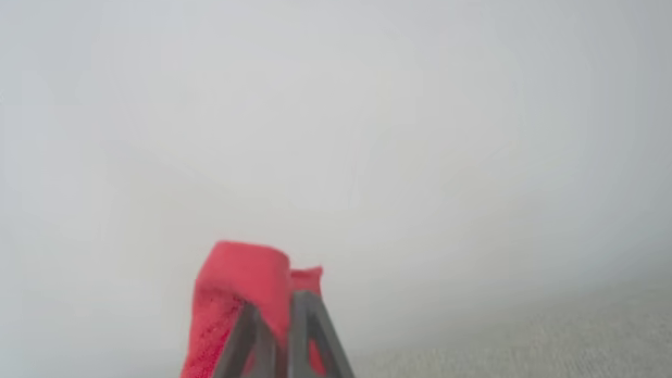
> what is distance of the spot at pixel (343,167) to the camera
The spot at pixel (343,167) sits about 429 millimetres away.
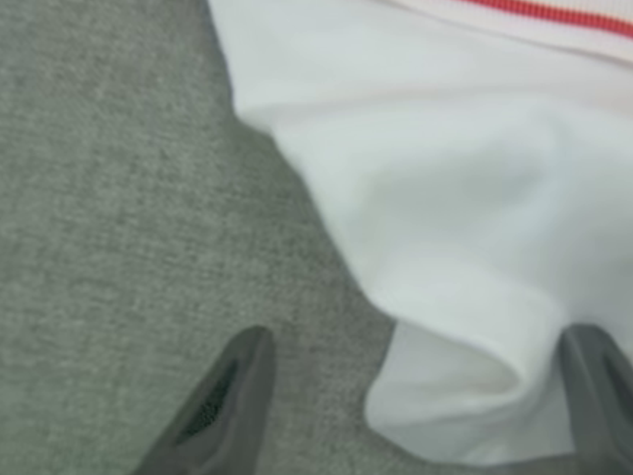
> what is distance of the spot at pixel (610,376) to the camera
The spot at pixel (610,376) sits about 93 millimetres away.
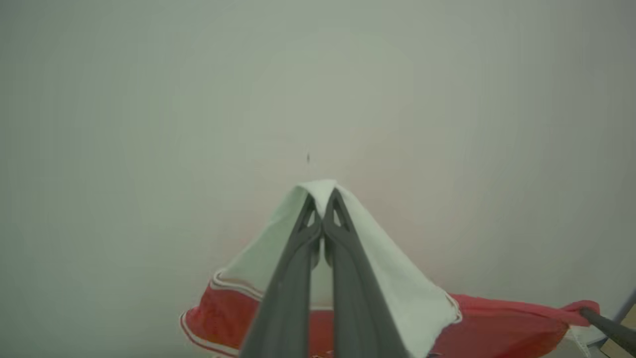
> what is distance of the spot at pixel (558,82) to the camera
The spot at pixel (558,82) sits about 395 millimetres away.
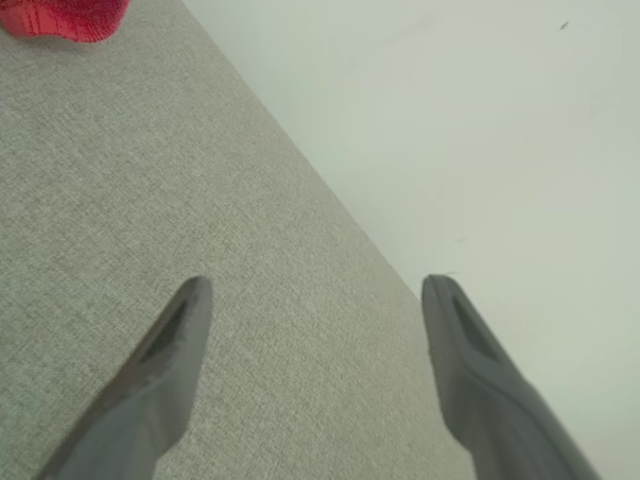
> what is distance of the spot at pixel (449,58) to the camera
The spot at pixel (449,58) sits about 562 millimetres away.
